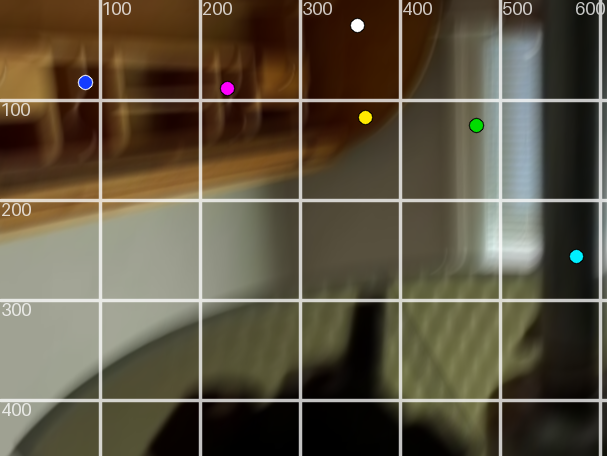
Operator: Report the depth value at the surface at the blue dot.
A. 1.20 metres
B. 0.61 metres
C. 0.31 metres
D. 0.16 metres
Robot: A
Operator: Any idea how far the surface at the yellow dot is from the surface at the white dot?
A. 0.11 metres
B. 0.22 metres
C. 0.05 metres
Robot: B
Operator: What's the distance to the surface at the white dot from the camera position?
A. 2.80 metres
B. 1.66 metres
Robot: B
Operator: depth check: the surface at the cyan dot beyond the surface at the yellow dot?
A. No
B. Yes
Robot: A
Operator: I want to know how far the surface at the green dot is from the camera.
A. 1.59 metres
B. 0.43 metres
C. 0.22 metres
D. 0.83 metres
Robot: A
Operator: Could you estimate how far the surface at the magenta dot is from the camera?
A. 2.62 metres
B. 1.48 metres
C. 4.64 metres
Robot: B
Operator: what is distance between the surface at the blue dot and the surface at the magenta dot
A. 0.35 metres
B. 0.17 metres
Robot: A
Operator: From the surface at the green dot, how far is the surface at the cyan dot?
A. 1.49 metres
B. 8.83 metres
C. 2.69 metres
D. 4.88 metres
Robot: A
